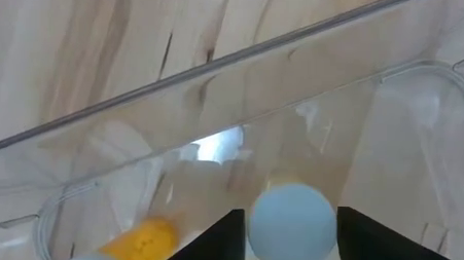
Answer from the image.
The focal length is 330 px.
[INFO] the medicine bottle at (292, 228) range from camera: 10.0 centimeters
